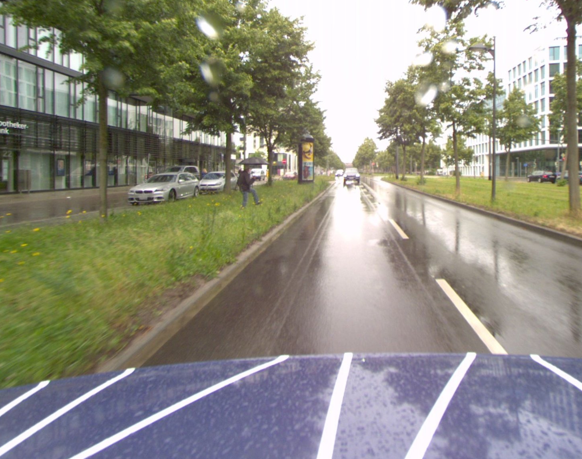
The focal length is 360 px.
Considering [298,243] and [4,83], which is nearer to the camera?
[298,243]

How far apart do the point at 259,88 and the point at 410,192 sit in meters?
13.4

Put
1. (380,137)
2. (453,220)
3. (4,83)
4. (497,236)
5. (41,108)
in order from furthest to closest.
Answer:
1. (380,137)
2. (41,108)
3. (4,83)
4. (453,220)
5. (497,236)

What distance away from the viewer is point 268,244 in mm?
8500

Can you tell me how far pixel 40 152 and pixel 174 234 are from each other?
22.4 metres

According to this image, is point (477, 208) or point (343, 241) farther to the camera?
point (477, 208)

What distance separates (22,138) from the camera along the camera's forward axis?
23.4 m

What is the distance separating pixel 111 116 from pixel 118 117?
0.50 metres

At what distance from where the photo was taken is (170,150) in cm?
3982

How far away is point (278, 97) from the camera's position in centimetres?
1729

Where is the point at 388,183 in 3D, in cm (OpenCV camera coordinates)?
(1143, -517, 4024)

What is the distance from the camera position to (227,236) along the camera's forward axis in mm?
7863

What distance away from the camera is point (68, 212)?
16.3 m

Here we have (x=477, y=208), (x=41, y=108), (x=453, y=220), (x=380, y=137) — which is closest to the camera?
(x=453, y=220)

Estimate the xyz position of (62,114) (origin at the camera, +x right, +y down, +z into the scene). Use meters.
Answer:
(-15.25, -8.03, 26.77)

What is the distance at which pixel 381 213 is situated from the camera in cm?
1387

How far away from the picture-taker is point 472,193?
855 inches

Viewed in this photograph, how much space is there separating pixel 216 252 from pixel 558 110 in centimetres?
3181

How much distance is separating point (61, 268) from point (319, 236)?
5.25m

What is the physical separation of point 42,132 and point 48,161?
6.25 feet

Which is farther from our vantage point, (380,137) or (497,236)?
(380,137)

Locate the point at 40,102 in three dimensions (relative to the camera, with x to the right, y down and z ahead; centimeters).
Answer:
(-1779, -938, 2857)

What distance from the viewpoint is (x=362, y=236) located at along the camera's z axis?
9229mm
